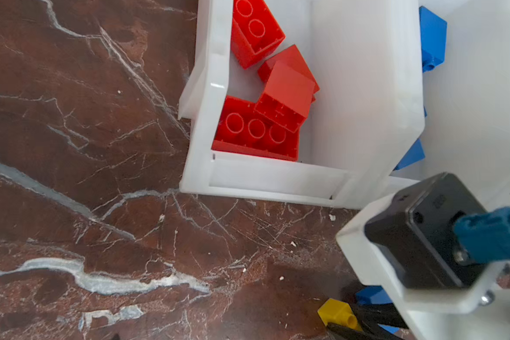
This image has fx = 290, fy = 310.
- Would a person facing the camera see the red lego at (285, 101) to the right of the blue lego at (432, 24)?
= yes
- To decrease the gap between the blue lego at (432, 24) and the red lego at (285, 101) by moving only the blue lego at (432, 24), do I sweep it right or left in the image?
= left
